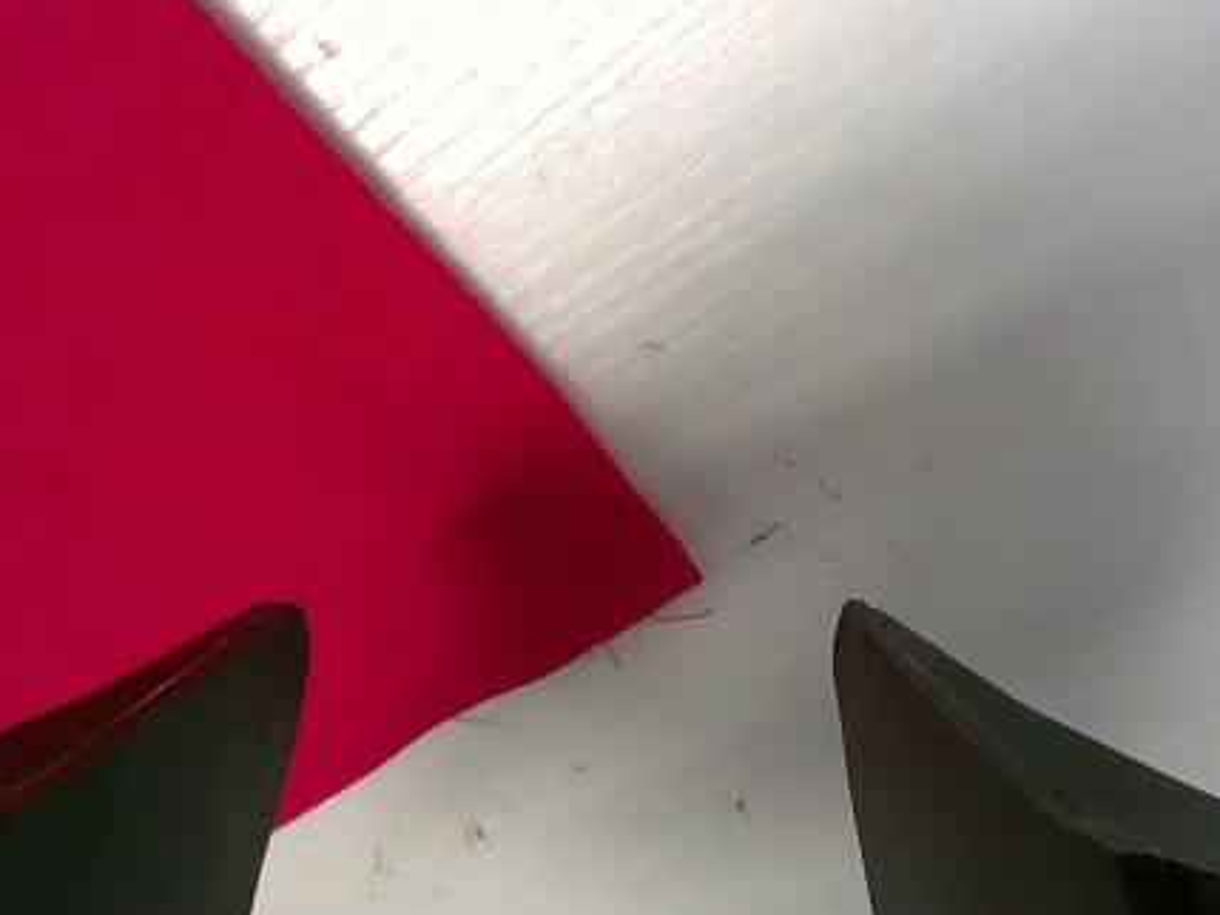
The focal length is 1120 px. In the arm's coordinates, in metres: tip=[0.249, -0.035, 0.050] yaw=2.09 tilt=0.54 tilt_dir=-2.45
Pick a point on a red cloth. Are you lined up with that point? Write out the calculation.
Red cloth: pixel (86, 367)
Going straight down, the gripper lands at: (604, 526)
Gap right in the image ≈ -0.087 m
Gap up in the image ≈ 0.025 m
Image right, in the arm's axes = (cos(yaw), sin(yaw)) = (cos(2.09), sin(2.09)) = (-0.496, 0.868)
Image up, in the arm's axes = (-sin(yaw), cos(yaw)) = (-0.868, -0.496)
Move = gap right × image right + gap up × image up = -0.087 × (-0.496, 0.868) + 0.025 × (-0.868, -0.496) = (0.021, -0.088) m
Goal = tip + move = (0.249, -0.035) + (0.021, -0.088) = (0.270, -0.123) m
Length of the move = √(0.021² + (-0.088)²) = 0.090 m
Lined up (within 0.02 m)? 0.090 ≥ 0.02, so no
